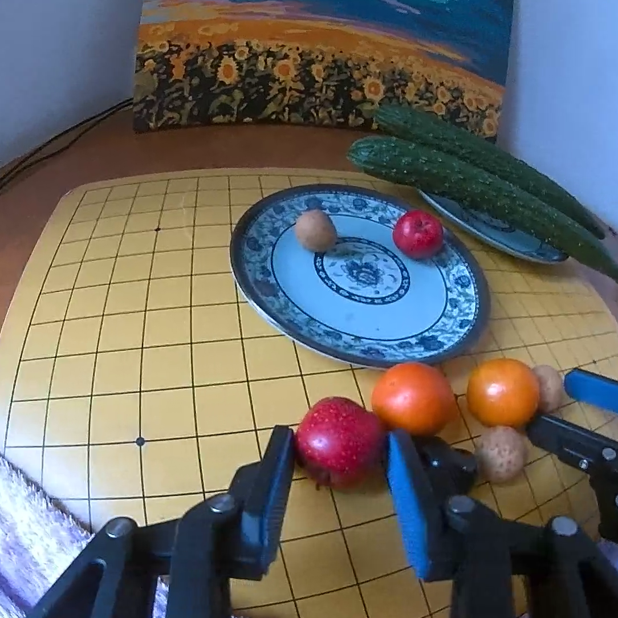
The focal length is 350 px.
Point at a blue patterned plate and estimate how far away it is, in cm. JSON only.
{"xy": [359, 304], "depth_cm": 17.9}
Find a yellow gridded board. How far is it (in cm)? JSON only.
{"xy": [128, 334], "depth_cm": 14.3}
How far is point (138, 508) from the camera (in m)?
0.103
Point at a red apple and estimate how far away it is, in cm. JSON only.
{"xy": [340, 440], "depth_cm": 10.7}
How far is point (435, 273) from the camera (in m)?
0.209
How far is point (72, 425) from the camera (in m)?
0.112
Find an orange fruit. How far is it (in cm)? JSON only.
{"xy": [413, 396], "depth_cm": 12.2}
